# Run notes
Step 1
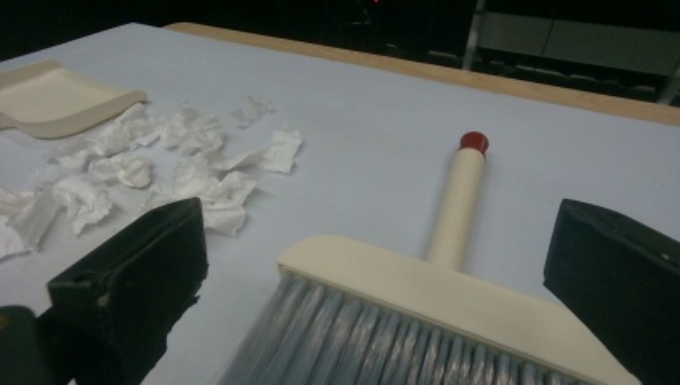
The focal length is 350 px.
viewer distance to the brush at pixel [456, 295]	6.4 inches
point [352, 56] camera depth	20.3 inches
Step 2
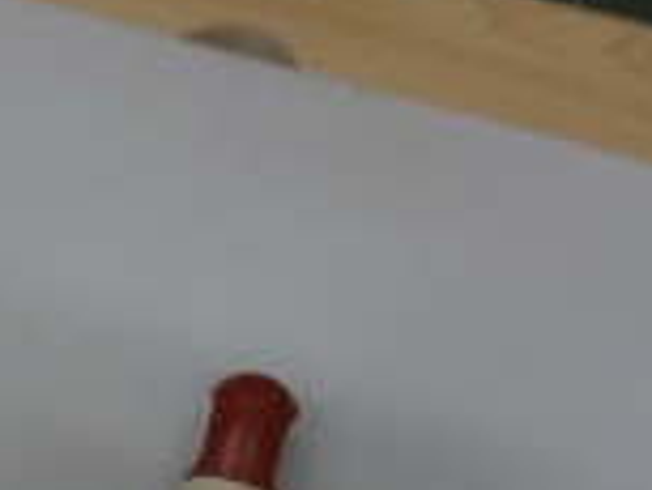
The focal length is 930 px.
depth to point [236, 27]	14.1 inches
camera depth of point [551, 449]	9.6 inches
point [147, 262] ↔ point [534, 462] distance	4.6 inches
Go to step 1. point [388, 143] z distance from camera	11.8 inches
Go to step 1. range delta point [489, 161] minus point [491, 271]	3.2 inches
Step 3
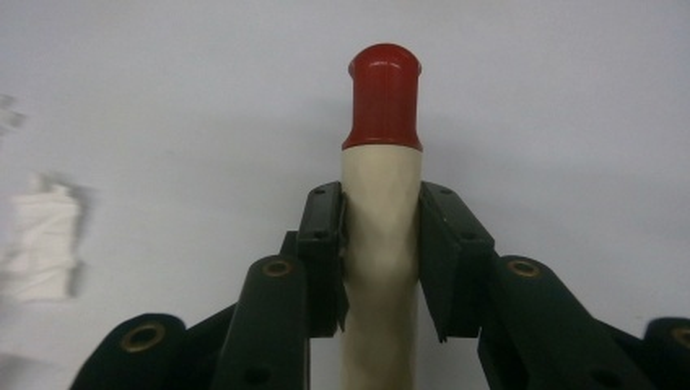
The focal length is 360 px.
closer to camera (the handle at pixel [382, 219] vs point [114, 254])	The handle at pixel [382, 219]
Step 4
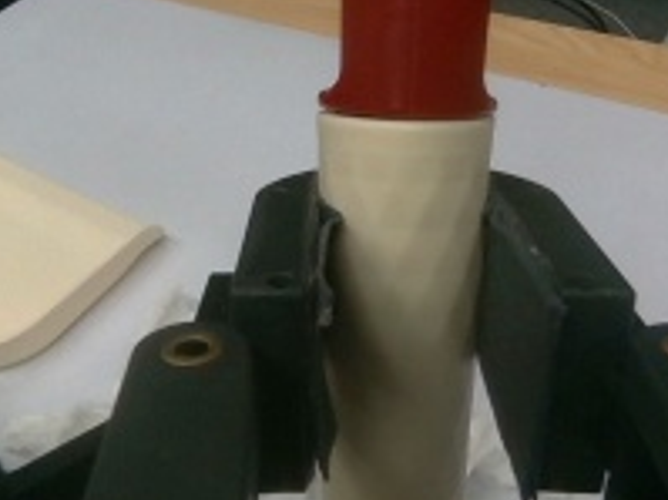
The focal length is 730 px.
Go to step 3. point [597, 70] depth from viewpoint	7.1 inches
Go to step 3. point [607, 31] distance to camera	7.5 inches
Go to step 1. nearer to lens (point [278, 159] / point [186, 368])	Point [186, 368]
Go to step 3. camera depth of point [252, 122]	6.8 inches
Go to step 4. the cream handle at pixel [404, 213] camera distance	3.5 inches
